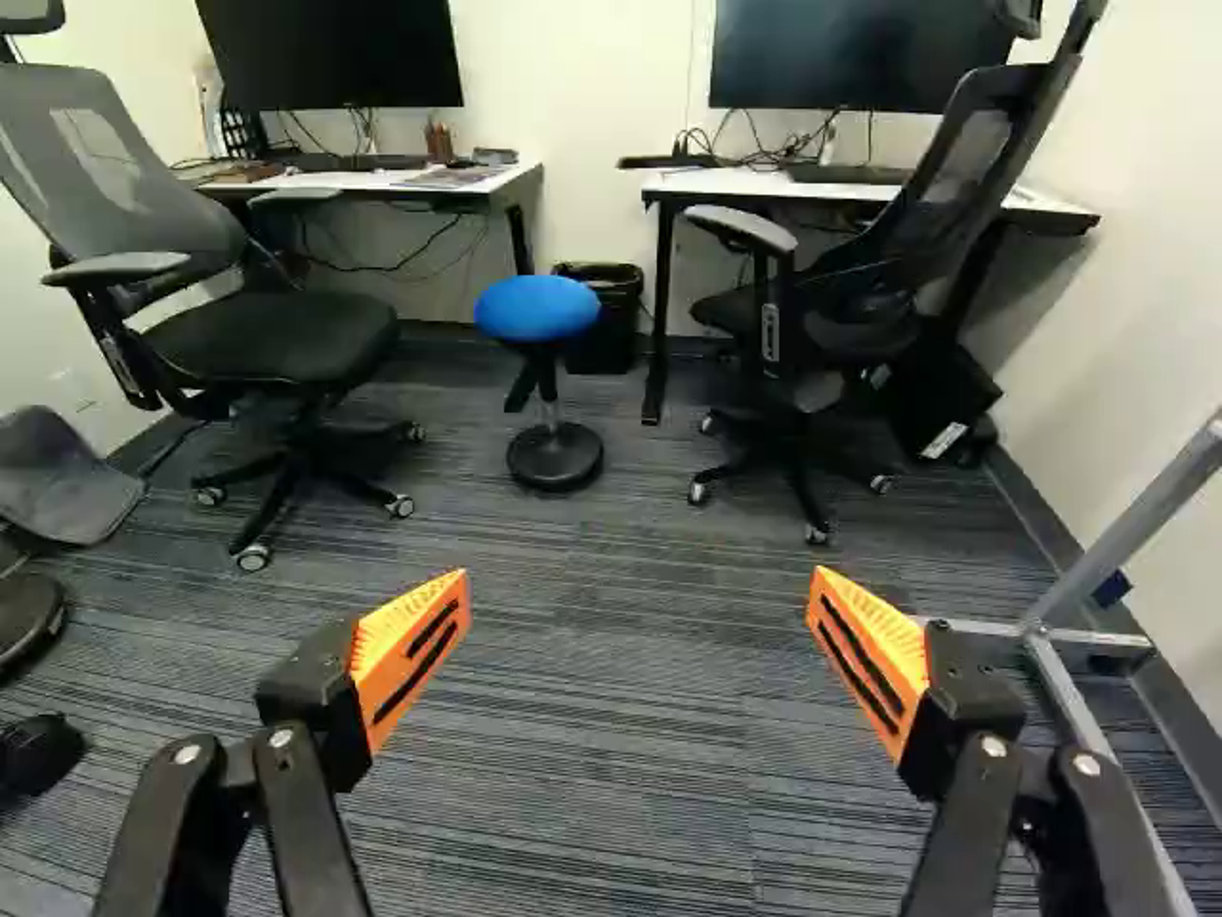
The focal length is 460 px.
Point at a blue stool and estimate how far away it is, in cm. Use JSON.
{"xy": [531, 314], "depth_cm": 107.9}
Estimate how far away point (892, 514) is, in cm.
139.8
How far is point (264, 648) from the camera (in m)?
1.050
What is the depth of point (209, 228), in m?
1.085
